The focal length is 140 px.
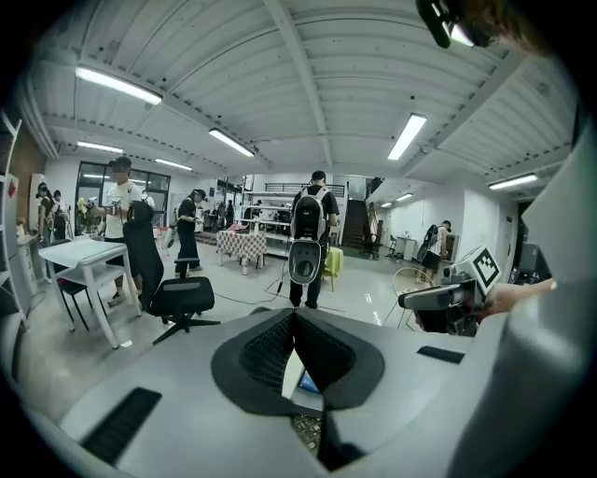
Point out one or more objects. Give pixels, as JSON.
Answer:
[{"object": "package", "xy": [308, 384]}]

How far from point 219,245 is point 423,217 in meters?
5.976

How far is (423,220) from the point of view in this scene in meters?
3.711

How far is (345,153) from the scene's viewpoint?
2.976m

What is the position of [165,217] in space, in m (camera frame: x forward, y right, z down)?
(4.061, -4.742, -0.791)

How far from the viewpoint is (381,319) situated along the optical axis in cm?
154.3

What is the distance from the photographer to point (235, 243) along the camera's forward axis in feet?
8.271

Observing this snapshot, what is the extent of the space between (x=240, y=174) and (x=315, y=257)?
14.359ft

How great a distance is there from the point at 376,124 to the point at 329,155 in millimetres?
1298

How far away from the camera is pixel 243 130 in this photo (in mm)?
2338

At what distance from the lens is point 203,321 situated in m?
1.063

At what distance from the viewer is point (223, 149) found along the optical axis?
3.111 meters

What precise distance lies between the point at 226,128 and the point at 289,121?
129.5cm

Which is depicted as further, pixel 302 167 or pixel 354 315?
pixel 302 167

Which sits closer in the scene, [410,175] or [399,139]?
[399,139]

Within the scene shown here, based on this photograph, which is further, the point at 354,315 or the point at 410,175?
the point at 410,175

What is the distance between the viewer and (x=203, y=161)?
3675 mm

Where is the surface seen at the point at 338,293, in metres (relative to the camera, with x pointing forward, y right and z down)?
(2.226, 0.732, 0.931)
